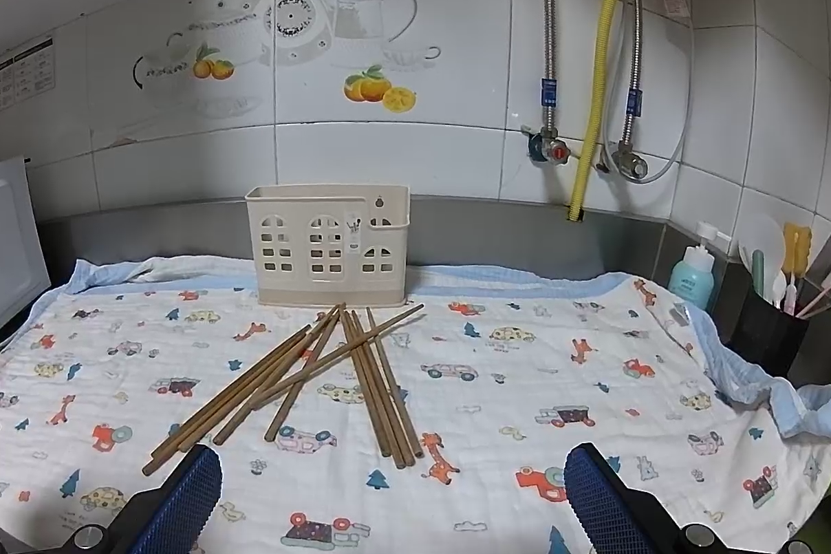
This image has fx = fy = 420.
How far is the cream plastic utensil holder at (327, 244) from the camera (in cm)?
51.6
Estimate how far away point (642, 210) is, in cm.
60.6
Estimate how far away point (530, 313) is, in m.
0.531
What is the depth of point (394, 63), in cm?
50.2
